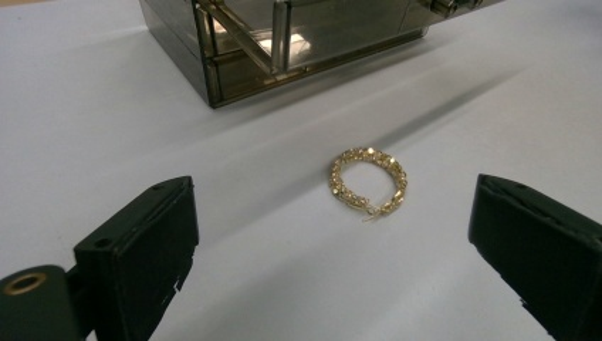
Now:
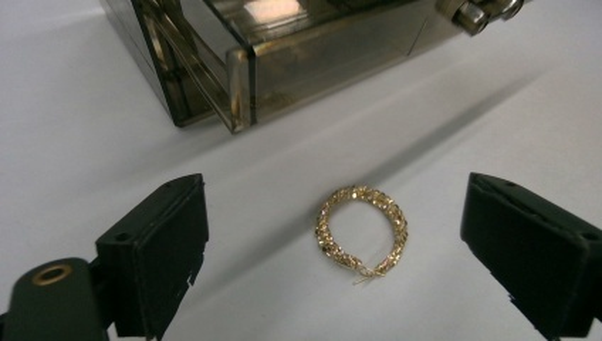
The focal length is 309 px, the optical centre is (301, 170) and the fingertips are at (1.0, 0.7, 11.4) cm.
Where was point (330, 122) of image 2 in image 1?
[338, 105]
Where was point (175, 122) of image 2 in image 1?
[210, 104]
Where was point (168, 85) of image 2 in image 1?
[208, 69]
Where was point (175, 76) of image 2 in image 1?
[213, 62]
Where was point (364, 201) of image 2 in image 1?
[369, 161]
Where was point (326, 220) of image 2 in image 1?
[338, 173]
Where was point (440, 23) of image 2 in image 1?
[421, 9]
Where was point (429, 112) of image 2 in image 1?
[422, 99]
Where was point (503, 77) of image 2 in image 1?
[484, 74]
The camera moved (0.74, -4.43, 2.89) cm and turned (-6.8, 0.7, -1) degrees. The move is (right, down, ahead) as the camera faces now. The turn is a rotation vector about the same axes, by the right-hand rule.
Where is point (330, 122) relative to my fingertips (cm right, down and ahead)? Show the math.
Same point in image 1: (338, 105)
Lens distortion: small
Corrected for the turn = (338, 105) rotated by (6.8, -0.7, 1) degrees = (337, 66)
Disparity in y = 66 - 122 = -56 px
Pixels from centre = 66 - 170 = -104 px
Depth = (focal length * move down - pixels from centre * move ahead) / disparity = (309 * (-4.43) - (-104) * 2.89) / (-56) = (-1368.87 - (-300.56)) / (-56) = -1068.31 / (-56) = 19.1 cm
Right of the camera = (x - centre x) * depth / focal length = (330 - 301) * 19.1 / 309 = 1.8 cm
Down from the camera = (y - centre y) * depth / focal length = (122 - 170) * 19.1 / 309 = -3.0 cm
Offset = (right, down, depth) - fingertips = (1.8, -3.0, 19.1) - (1.0, 0.7, 11.4) = (0.8, -3.7, 7.7) cm
Between the fingers? no
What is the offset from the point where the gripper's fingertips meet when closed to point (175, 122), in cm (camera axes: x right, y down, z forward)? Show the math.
Same point in image 1: (210, 104)
Lens distortion: small
Corrected for the turn = (210, 104) rotated by (6.8, -0.7, 1) degrees = (204, 62)
Disparity in y = 62 - 122 = -60 px
Pixels from centre = 62 - 170 = -108 px
Depth = (focal length * move down - pixels from centre * move ahead) / disparity = (309 * (-4.43) - (-108) * 2.89) / (-60) = (-1368.87 - (-312.12)) / (-60) = -1056.75 / (-60) = 17.6 cm
Right of the camera = (x - centre x) * depth / focal length = (175 - 301) * 17.6 / 309 = -7.2 cm
Down from the camera = (y - centre y) * depth / focal length = (122 - 170) * 17.6 / 309 = -2.7 cm
Offset = (right, down, depth) - fingertips = (-7.2, -2.7, 17.6) - (1.0, 0.7, 11.4) = (-8.2, -3.4, 6.2) cm
Between the fingers? no
